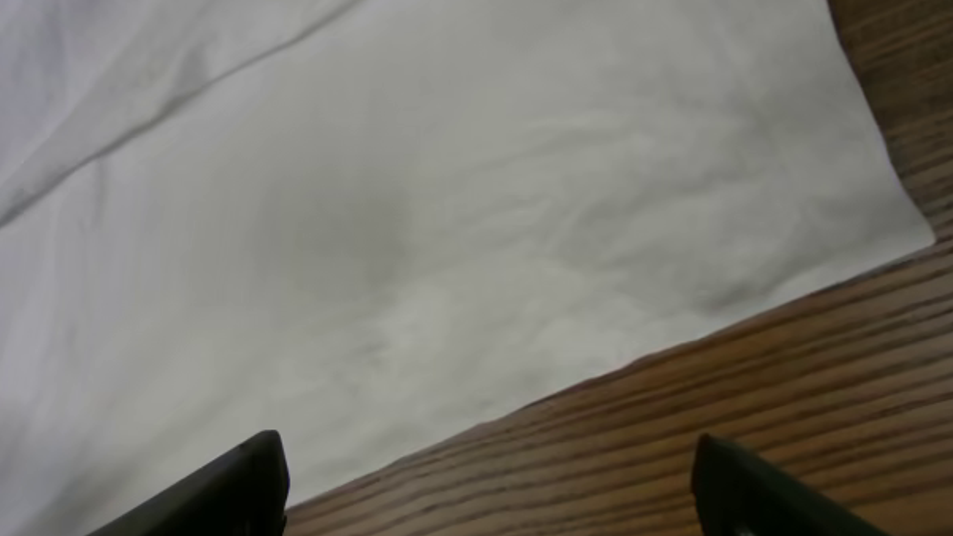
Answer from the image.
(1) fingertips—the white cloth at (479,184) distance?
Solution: Distance is 9.7 centimetres.
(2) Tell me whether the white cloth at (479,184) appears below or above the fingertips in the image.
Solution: In the image, the white cloth at (479,184) is above the fingertips.
